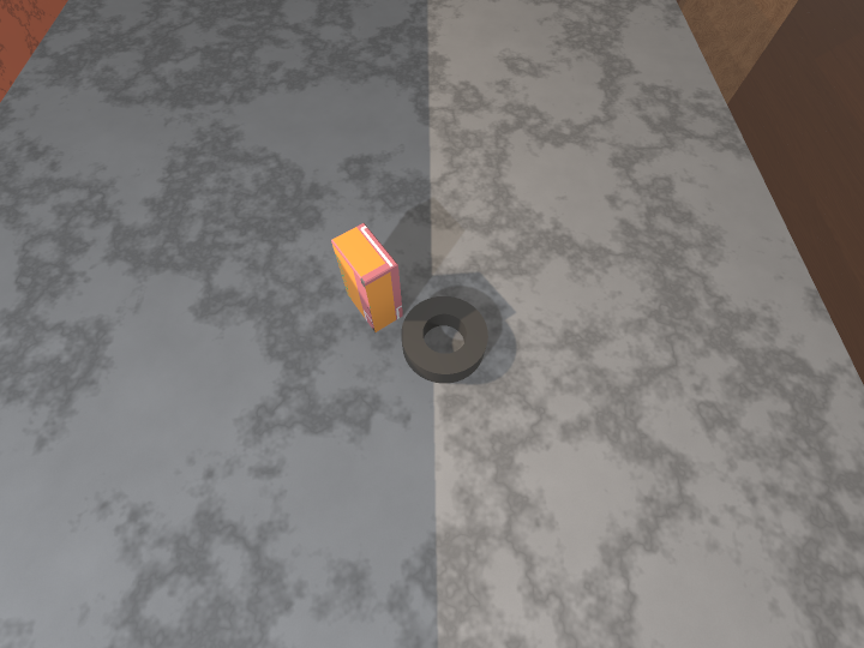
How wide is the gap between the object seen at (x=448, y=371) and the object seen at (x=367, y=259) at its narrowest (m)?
0.008 m

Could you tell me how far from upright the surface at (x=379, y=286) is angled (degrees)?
0°

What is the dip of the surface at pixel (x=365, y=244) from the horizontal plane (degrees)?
0°

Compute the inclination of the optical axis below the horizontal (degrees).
63°

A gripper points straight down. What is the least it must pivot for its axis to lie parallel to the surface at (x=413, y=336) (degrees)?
90°

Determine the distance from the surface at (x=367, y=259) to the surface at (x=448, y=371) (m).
0.093 m

